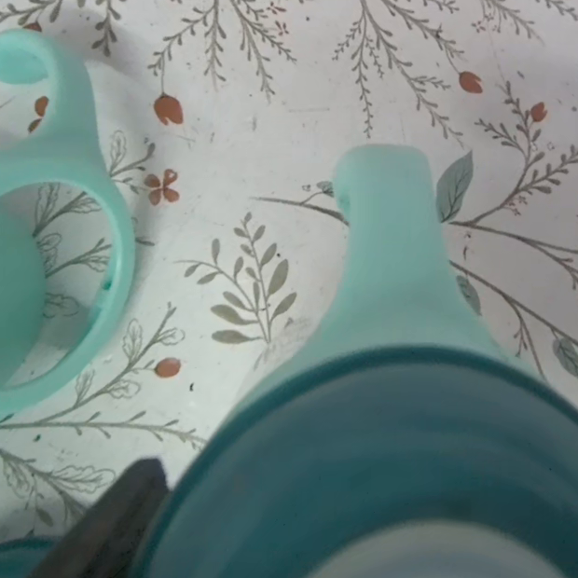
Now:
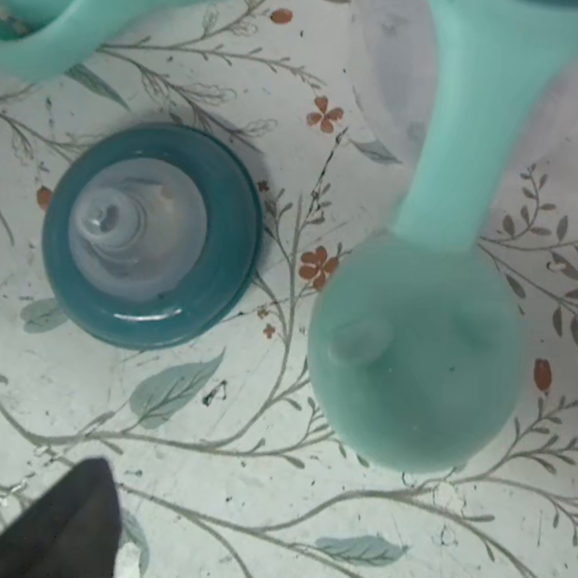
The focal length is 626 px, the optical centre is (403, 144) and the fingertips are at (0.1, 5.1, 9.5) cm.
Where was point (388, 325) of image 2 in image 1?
out of view
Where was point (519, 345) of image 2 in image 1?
out of view
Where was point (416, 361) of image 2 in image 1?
out of view
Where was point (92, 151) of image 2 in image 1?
out of view
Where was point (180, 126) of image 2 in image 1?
[47, 530]
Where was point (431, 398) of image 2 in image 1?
out of view
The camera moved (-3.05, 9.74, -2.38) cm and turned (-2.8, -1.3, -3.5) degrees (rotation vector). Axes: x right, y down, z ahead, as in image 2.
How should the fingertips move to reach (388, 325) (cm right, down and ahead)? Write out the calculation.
Same point in image 1: out of view, so can't triangulate
Depth by eye ≈ 16.6 cm
Right of the camera ≈ -0.4 cm
Down from the camera ≈ 4.5 cm
Offset = (right, down, depth) − fingertips = (-0.4, 4.5, 16.6) − (0.1, 5.1, 9.5) = (-0.5, -0.6, 7.1) cm
Would the fingertips close on that exact spot? no
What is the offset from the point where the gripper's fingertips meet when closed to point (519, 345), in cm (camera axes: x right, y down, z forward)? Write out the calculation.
Same point in image 1: out of view, so can't triangulate
Depth by eye ≈ 18.1 cm
Right of the camera ≈ 3.4 cm
Down from the camera ≈ 5.4 cm
Offset = (right, down, depth) − fingertips = (3.4, 5.4, 18.1) − (0.1, 5.1, 9.5) = (3.3, 0.3, 8.6) cm
Would the fingertips close on that exact spot? no
